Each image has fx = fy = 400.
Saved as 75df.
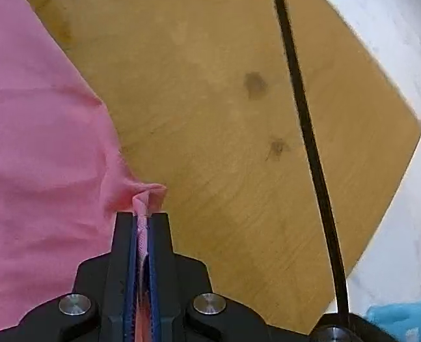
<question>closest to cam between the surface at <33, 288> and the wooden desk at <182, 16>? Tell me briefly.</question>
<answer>Should be the surface at <33, 288>.</answer>
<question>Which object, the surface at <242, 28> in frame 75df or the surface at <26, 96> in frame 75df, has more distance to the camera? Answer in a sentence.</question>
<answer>It's the surface at <242, 28> in frame 75df.</answer>
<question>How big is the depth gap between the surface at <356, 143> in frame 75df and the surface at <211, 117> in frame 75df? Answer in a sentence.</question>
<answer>That's about 66 millimeters.</answer>
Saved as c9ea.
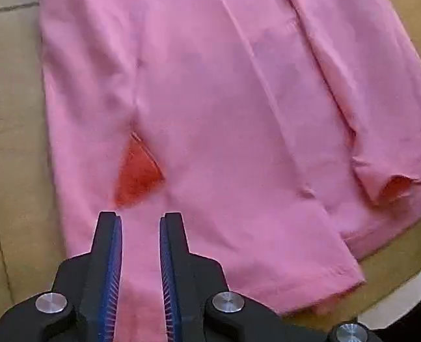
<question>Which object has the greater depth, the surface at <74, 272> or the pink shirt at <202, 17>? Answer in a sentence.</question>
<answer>It's the pink shirt at <202, 17>.</answer>
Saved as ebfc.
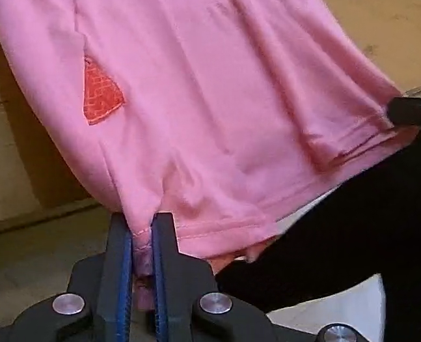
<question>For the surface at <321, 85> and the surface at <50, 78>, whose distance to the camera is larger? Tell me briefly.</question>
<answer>The surface at <321, 85>, I'd say.</answer>
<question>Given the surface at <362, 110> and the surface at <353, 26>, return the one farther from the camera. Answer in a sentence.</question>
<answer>The surface at <353, 26> is further.</answer>
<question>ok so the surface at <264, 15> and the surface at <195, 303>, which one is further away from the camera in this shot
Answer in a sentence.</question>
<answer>I think the surface at <264, 15>.</answer>
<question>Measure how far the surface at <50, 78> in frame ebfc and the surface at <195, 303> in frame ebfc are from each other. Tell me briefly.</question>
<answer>roughly 126 millimeters</answer>
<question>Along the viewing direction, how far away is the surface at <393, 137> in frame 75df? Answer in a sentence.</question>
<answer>I'd estimate 309 millimeters.</answer>
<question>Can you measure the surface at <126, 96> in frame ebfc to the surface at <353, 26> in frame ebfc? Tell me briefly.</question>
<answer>260 millimeters</answer>
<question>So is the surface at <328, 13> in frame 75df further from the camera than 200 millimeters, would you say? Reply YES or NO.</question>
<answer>YES</answer>
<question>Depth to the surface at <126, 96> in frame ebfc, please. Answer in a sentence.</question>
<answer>It's about 189 millimeters away.</answer>
